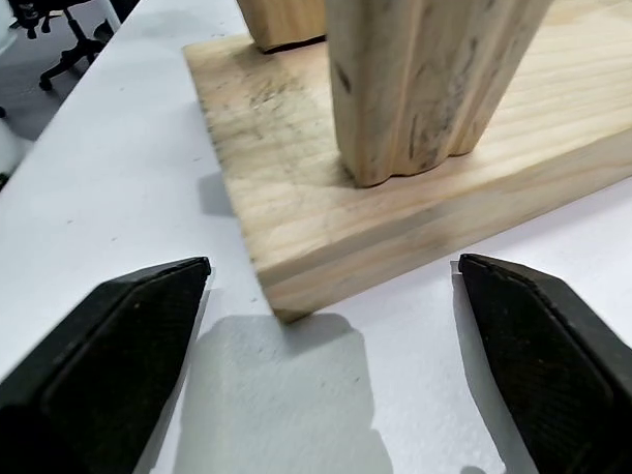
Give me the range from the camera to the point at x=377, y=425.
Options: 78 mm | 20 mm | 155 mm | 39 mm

78 mm

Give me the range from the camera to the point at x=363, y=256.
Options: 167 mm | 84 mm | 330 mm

84 mm

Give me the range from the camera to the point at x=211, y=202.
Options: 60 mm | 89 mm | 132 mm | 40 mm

132 mm

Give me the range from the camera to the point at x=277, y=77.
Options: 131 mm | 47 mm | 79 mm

131 mm

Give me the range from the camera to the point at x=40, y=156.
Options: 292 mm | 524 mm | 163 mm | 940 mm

163 mm

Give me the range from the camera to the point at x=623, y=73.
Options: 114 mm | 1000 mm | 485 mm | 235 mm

114 mm

